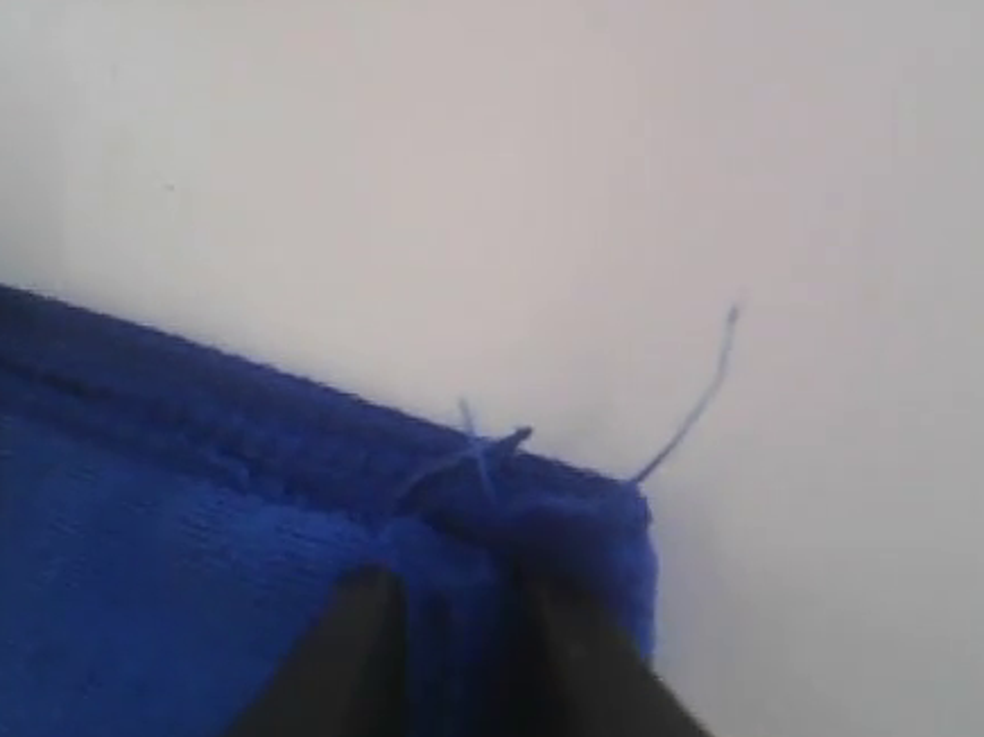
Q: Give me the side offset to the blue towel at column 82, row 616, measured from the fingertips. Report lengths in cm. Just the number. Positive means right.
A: -4.7
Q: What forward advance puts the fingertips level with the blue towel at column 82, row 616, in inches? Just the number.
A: 0.8
